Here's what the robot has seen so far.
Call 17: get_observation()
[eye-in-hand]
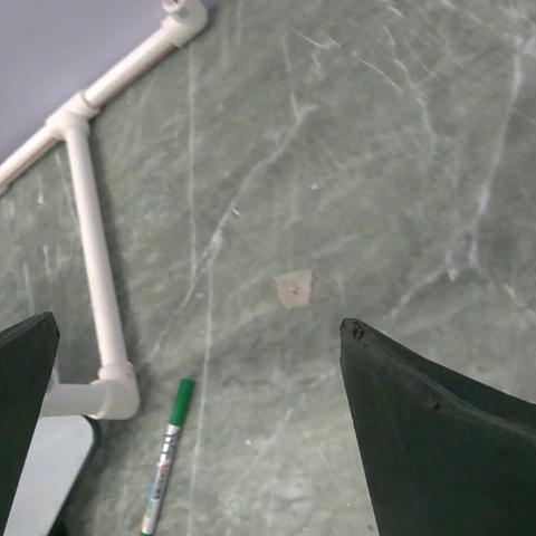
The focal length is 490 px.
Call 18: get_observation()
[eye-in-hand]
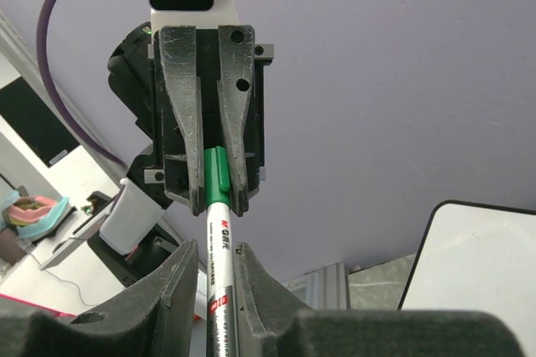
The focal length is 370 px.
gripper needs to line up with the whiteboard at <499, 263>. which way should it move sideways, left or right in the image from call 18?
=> Right.
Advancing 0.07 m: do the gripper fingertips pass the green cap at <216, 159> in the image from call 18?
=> Yes.
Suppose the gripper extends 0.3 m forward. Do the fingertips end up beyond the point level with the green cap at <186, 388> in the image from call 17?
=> Yes.
